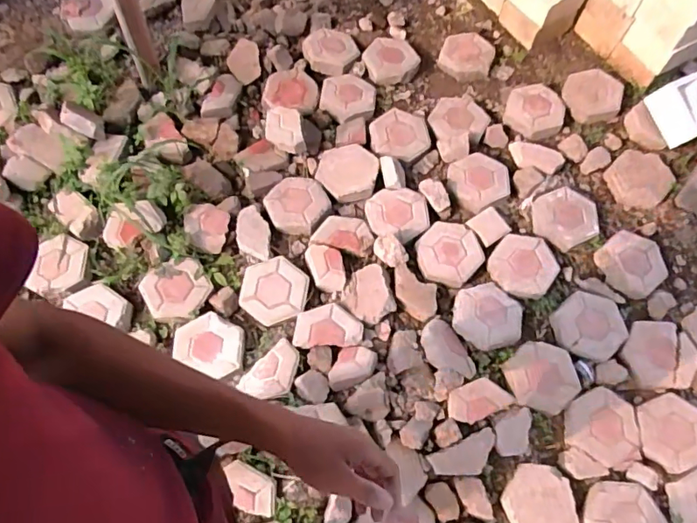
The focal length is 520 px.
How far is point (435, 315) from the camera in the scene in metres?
1.611

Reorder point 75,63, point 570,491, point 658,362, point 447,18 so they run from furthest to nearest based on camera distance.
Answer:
point 447,18
point 75,63
point 658,362
point 570,491

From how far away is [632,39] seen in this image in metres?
2.000

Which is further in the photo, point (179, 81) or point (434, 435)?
point (179, 81)

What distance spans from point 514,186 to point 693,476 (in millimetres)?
1015

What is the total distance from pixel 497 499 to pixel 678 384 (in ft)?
2.175

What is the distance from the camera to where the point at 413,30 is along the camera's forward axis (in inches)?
85.46

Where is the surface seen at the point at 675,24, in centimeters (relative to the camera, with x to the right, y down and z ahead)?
(111.7, -80.7, 185.8)

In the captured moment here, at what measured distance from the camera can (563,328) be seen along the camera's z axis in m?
1.637

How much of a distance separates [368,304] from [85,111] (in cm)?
114.9

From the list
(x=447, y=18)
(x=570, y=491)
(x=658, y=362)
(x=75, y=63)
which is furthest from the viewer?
(x=447, y=18)

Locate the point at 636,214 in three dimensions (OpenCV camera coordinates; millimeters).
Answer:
(987, -158, 1835)

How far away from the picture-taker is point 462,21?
2.293m

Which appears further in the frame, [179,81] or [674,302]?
[179,81]

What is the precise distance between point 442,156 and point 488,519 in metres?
1.163

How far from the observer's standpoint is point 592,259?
171.8cm

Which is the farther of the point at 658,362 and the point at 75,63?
the point at 75,63

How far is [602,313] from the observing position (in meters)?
1.656

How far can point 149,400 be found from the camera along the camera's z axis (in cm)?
43.9

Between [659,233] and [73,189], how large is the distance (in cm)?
196.9

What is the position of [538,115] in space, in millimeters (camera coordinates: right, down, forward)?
(691, -530, 1951)

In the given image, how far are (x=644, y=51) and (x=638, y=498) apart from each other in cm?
152.9

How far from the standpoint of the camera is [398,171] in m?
1.775
